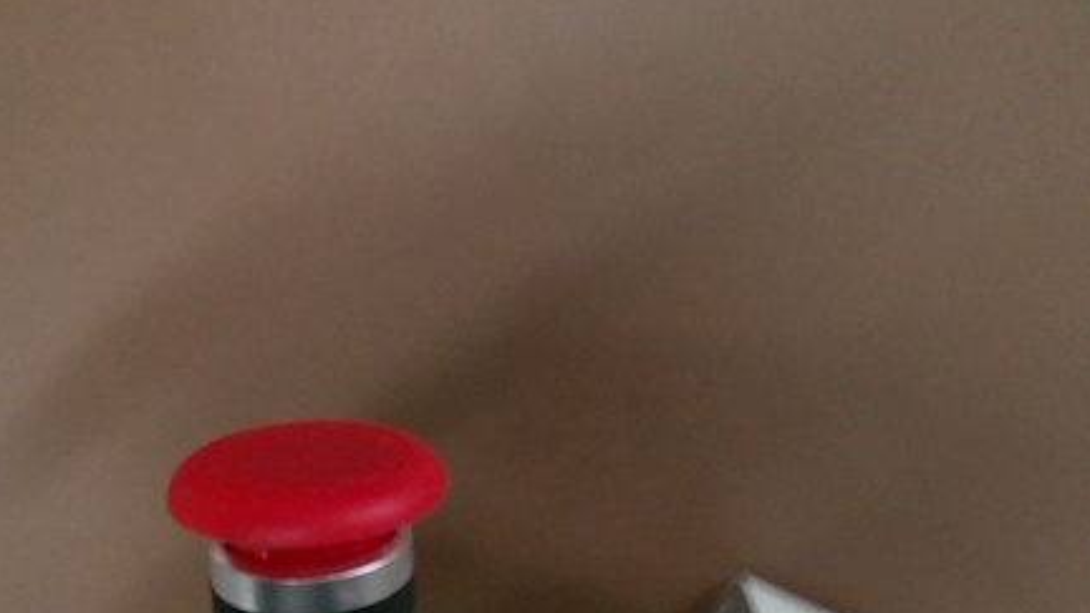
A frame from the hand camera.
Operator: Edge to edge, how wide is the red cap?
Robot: Approximately 37 mm.
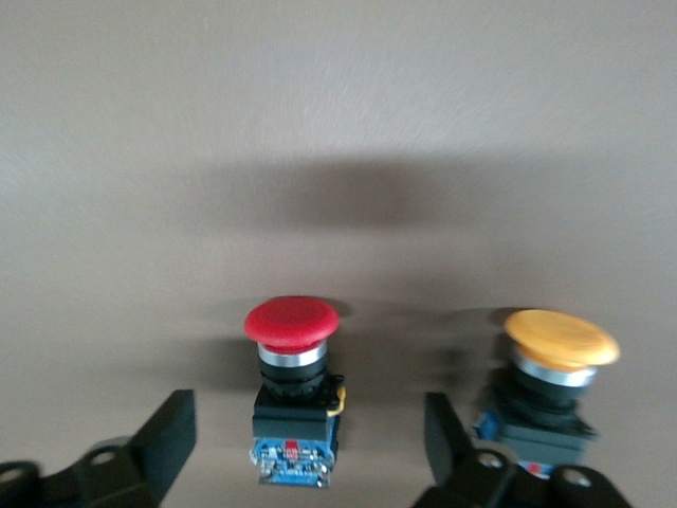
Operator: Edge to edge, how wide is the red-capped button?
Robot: Approximately 38 mm.
